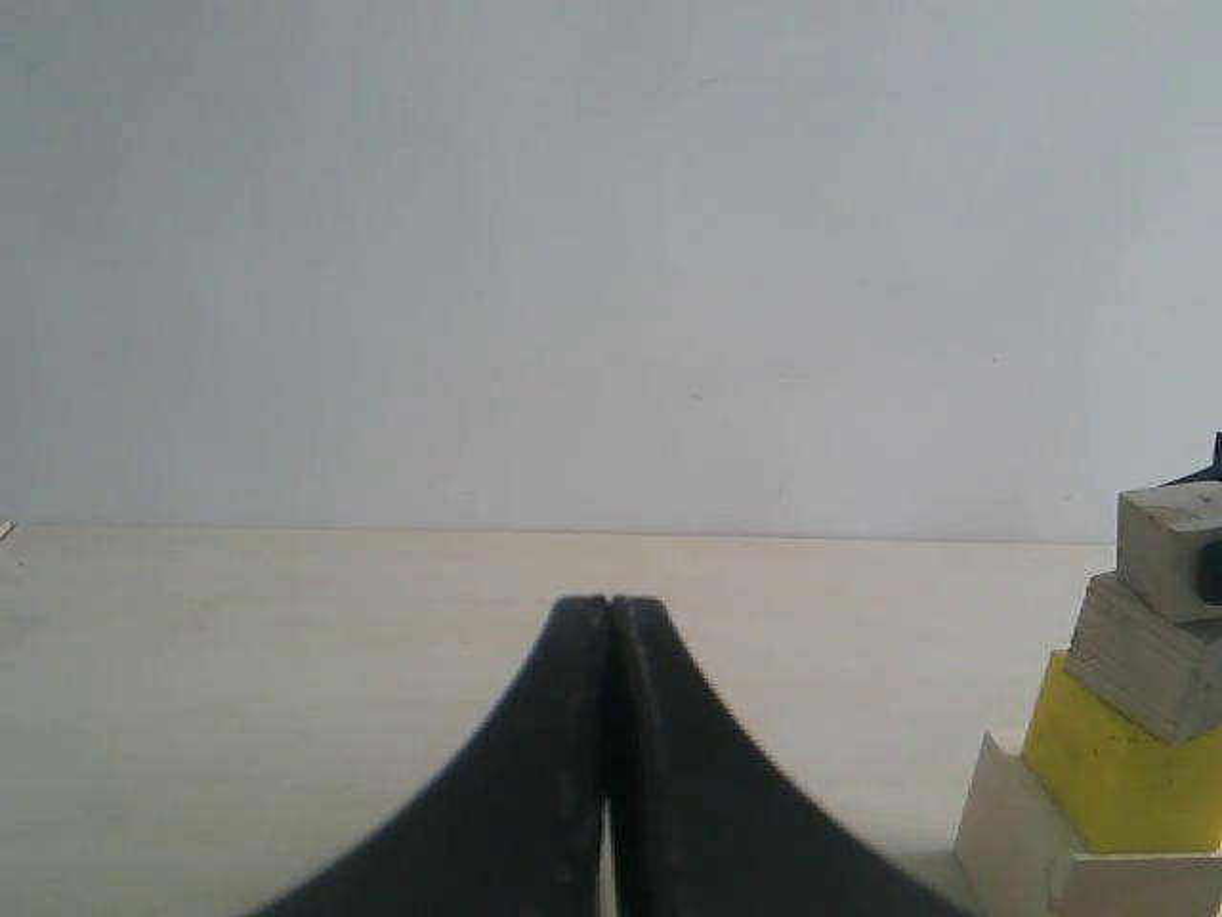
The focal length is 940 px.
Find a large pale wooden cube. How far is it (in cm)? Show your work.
Pixel: (1165, 526)
Opposite edges: (1169, 486), (1169, 618)
Size in the image = 618 - 486 = 132 px
Physical size: about 5.4 cm
Depth = focal length * physical size / size in the image = 940 * 5.4 / 132 = 38.5 cm
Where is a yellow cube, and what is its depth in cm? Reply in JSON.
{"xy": [1138, 793], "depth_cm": 38.7}
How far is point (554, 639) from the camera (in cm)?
10.2
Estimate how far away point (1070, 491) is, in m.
0.796
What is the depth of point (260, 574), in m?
0.690
